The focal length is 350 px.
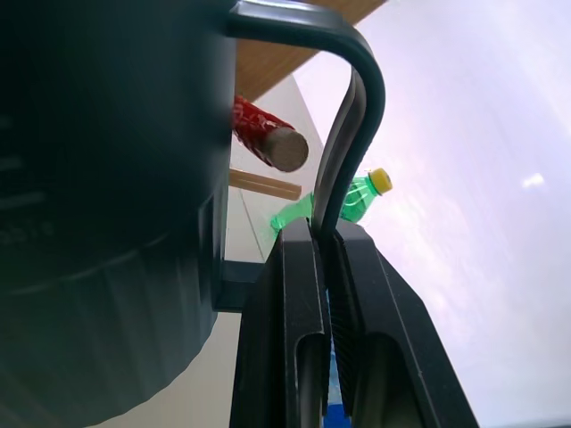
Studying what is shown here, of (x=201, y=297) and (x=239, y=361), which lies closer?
(x=239, y=361)

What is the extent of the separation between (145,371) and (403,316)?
66 mm

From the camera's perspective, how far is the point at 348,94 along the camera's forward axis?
0.233 feet

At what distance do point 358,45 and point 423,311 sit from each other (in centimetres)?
4.8

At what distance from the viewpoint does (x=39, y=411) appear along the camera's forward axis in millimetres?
92

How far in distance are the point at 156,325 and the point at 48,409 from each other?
0.044 meters

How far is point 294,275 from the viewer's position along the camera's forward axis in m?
0.068

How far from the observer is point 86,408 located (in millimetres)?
99

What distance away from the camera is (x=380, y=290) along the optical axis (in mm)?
65

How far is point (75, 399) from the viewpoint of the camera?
9.4 cm

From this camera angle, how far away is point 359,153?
68 mm

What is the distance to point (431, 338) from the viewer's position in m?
0.060

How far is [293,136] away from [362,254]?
1.39 inches

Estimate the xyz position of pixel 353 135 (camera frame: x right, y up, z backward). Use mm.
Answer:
(14, 15, -66)

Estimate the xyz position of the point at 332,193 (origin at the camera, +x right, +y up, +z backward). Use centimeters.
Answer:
(1.1, 0.4, -7.5)
